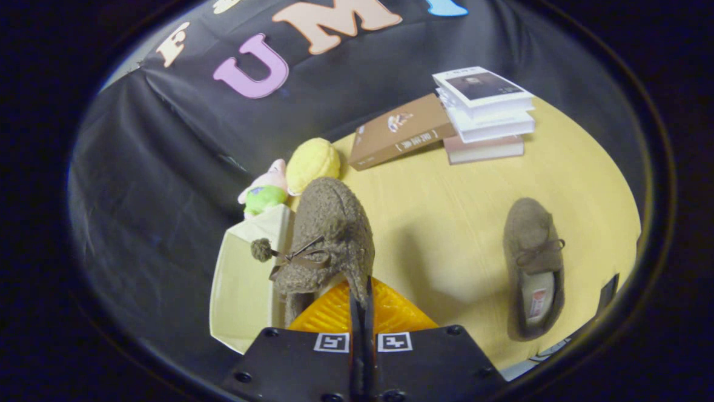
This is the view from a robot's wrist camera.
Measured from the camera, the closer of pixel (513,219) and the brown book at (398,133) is pixel (513,219).
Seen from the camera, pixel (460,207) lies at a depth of 311 millimetres.
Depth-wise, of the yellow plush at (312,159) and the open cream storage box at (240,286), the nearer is the open cream storage box.
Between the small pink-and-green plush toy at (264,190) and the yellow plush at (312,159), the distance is 197 millimetres.
